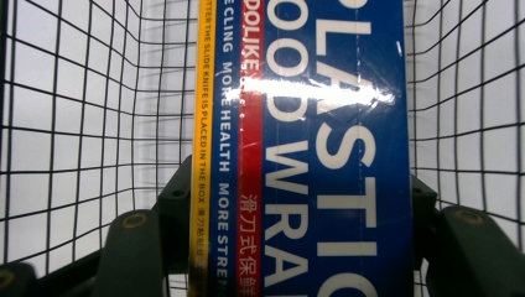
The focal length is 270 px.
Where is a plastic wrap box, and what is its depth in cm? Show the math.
Location: (310, 162)
Opposite edges: (193, 148), (407, 148)
Size in pixels = 407 − 193 = 214 px
Physical size ≈ 4.4 cm
Depth = focal length × physical size / size in pixels = 270 × 4.4 / 214 = 5.6 cm
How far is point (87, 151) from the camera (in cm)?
15.6
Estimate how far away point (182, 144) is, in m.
0.14
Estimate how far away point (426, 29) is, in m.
0.13
